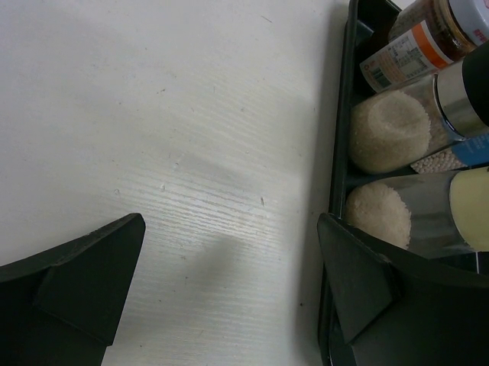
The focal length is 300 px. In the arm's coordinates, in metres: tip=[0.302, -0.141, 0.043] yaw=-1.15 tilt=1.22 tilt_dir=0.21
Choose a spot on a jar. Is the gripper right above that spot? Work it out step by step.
Jar: at (433, 33)
Where the gripper would land: (205, 228)
Error right in the picture ≈ 0.143 m
Error up in the picture ≈ 0.142 m
Picture right, in the arm's axes = (cos(yaw), sin(yaw)) = (cos(-1.15), sin(-1.15)) = (0.408, -0.913)
Picture up, in the arm's axes = (-sin(yaw), cos(yaw)) = (0.913, 0.408)
Move = error right × picture right + error up × picture up = 0.143 × (0.408, -0.913) + 0.142 × (0.913, 0.408) = (0.188, -0.073) m
Goal = tip + move = (0.302, -0.141) + (0.188, -0.073) = (0.490, -0.214) m
Distance to move = √(0.188² + (-0.073)²) = 0.202 m
Lined up (within 0.02 m)? 0.202 ≥ 0.02, so no
